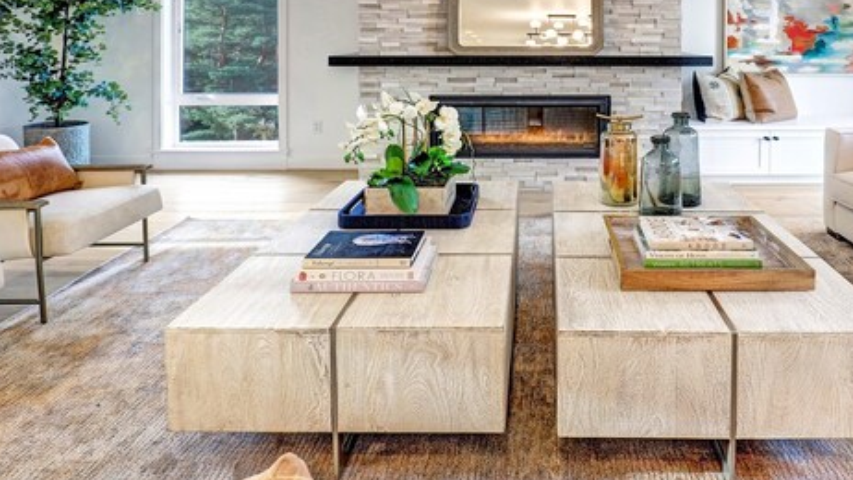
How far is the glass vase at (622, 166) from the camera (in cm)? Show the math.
Endpoints: (619, 113), (619, 207)
True size ≈ 37.2 cm
Size in pixels = 207 - 113 = 94 px
Focal length ≈ 940 px
Distance from the camera = focal length * true size / size in pixels = 940 * 37.2 / 94 = 372.0 cm
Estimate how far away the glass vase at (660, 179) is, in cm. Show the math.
Endpoints: (660, 134), (660, 215)
True size ≈ 28.2 cm
Size in pixels = 215 - 134 = 81 px
Distance from the camera = focal length * true size / size in pixels = 940 * 28.2 / 81 = 327.3 cm
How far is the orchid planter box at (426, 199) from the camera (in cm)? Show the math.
Endpoints: (364, 204), (454, 196)
True size ≈ 32.0 cm
Size in pixels = sqrt((454 - 364)^2 + (204 - 196)^2) = 90 px
Distance from the camera = focal length * true size / size in pixels = 940 * 32.0 / 90 = 334.2 cm
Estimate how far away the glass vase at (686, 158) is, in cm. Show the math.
Endpoints: (675, 111), (697, 207)
True size ≈ 36.7 cm
Size in pixels = sqrt((697 - 675)^2 + (207 - 111)^2) = 98 px
Distance from the camera = focal length * true size / size in pixels = 940 * 36.7 / 98 = 352.0 cm
